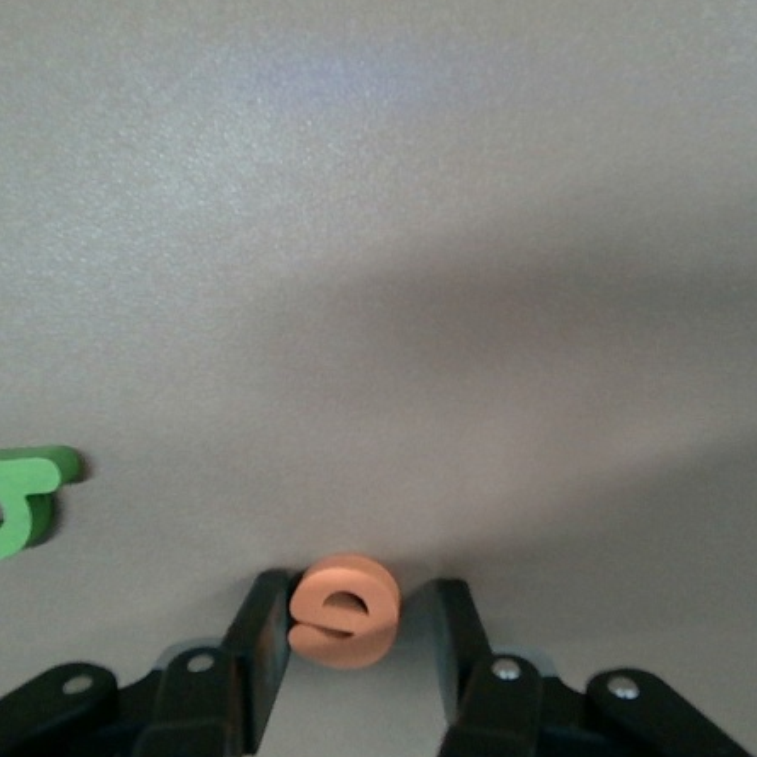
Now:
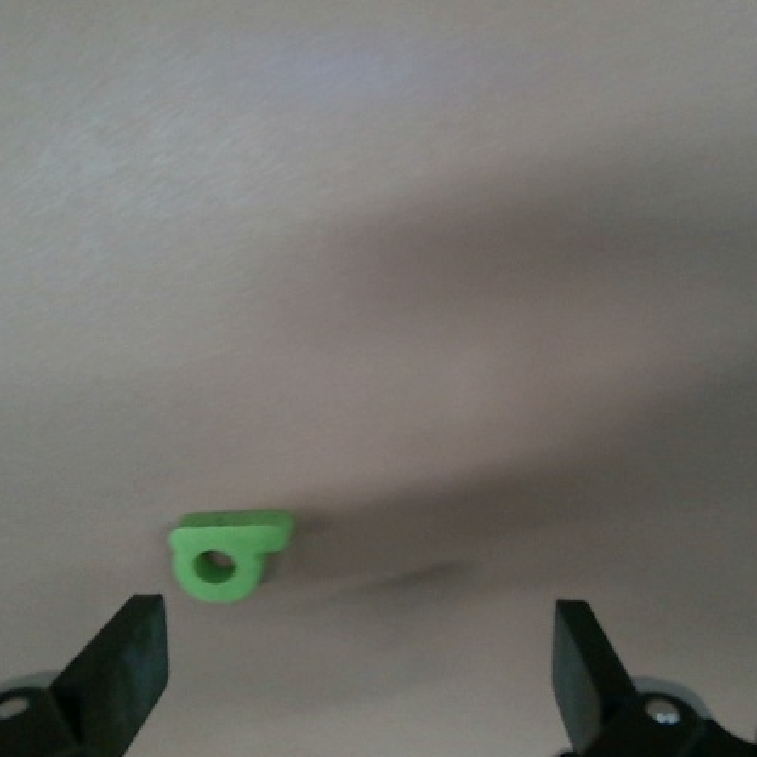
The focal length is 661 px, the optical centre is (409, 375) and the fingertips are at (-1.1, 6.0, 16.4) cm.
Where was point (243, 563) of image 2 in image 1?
[13, 508]
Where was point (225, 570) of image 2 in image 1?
out of view
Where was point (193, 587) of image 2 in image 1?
out of view
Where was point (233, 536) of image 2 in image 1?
out of view
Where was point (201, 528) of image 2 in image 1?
out of view
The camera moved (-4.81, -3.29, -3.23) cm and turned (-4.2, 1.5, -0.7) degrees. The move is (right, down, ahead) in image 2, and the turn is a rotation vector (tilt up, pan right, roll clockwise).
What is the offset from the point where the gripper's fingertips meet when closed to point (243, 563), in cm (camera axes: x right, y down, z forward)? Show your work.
In image 1: (13, 508)
Lens distortion: small
Without the rotation = (13, 508) rotated by (4.2, -1.5, 0.7) degrees = (-7, 455)
Disparity in x = -7 - 243 = -250 px
Pixels from centre = -7 - 409 = -416 px
Depth = (focal length * move right - pixels from centre * move ahead) / disparity = (661 * (-4.81) - (-416) * (-3.23)) / (-250) = (-3179.41 - 1343.68) / (-250) = -4523.09 / (-250) = 18.1 cm
Right of the camera = (x - centre x) * depth / focal length = (243 - 409) * 18.1 / 661 = -4.5 cm
Down from the camera = (y - centre y) * depth / focal length = (563 - 375) * 18.1 / 661 = 5.1 cm
Offset = (right, down, depth) - fingertips = (-4.5, 5.1, 18.1) - (-1.1, 6.0, 16.4) = (-3.4, -0.9, 1.7) cm
If I closed now, would that point be between the fingertips? no
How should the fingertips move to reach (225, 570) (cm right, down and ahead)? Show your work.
In image 1: out of view, so can't triangulate
Depth by eye: about 18.5 cm
Right of the camera = (x - centre x) * depth / focal length = (225 - 409) * 18.5 / 661 = -5.1 cm
Down from the camera = (y - centre y) * depth / focal length = (570 - 375) * 18.5 / 661 = 5.5 cm
Offset = (right, down, depth) - fingertips = (-5.1, 5.5, 18.5) - (-1.1, 6.0, 16.4) = (-4.0, -0.5, 2.1) cm
If I closed now, would that point be between the fingertips? no
